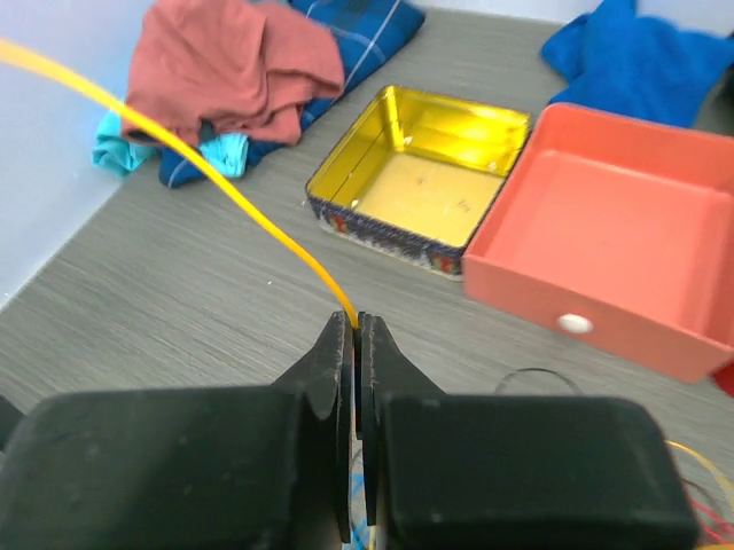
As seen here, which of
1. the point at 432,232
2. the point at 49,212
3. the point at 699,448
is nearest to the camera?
the point at 699,448

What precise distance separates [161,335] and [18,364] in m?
0.153

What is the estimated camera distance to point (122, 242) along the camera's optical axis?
508 millimetres

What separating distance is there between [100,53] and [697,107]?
0.676 metres

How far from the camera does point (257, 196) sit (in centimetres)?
50.7

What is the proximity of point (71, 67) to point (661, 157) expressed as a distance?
2.136 ft

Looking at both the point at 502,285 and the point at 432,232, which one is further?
the point at 432,232

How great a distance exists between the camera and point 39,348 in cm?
45.1

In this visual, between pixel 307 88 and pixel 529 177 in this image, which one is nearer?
pixel 529 177

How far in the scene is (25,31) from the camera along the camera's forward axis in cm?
48.2

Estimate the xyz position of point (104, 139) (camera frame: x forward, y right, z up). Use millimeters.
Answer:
(565, -335, 172)

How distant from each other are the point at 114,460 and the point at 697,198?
499 millimetres

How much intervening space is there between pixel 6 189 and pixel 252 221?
0.301 metres

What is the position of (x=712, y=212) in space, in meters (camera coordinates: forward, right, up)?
(0.397, 0.307, 0.055)

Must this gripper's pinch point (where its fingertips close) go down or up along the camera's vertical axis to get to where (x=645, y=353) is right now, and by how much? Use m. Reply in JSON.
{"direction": "down", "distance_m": 0.040}

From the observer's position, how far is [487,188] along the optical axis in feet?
1.484

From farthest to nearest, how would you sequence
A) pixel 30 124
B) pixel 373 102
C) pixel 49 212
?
pixel 49 212, pixel 30 124, pixel 373 102

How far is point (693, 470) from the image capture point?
302mm

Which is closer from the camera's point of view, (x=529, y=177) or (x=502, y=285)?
(x=502, y=285)

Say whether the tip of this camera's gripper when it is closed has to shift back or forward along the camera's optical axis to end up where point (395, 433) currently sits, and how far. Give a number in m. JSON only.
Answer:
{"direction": "back", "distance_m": 0.115}

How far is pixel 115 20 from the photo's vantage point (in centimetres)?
55.4

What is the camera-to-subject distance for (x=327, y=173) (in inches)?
17.55

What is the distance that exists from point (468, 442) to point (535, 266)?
1.299 ft

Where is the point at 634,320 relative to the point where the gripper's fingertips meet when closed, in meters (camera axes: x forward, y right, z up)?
(0.151, 0.182, -0.013)

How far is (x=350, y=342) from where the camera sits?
11.7cm

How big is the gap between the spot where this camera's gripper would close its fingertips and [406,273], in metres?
0.275

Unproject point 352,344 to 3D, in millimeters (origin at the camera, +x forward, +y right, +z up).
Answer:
(115, -4, -18)
